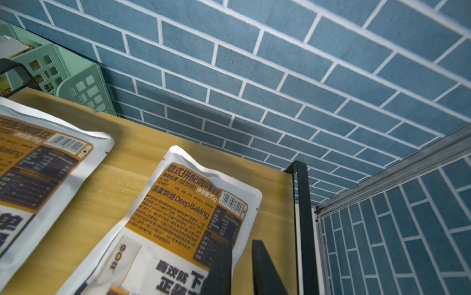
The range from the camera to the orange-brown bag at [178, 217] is 121 mm.
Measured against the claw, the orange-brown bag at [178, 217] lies left.
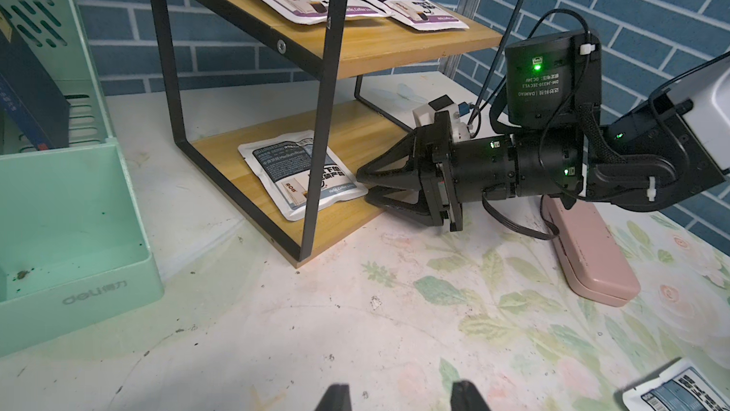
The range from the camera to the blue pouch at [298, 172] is 346 mm.
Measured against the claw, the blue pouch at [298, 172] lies left.
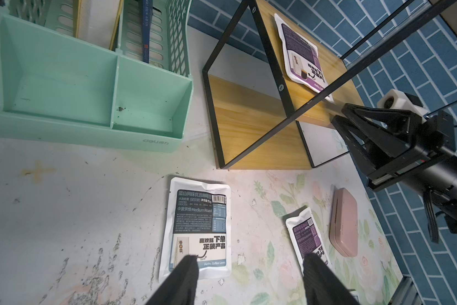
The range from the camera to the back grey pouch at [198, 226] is 256 mm.
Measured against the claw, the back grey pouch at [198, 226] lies left.
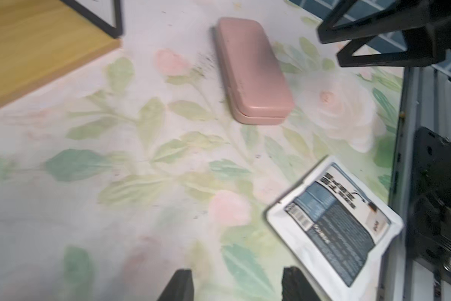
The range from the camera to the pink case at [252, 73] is 298 mm.
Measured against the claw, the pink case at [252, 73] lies right.
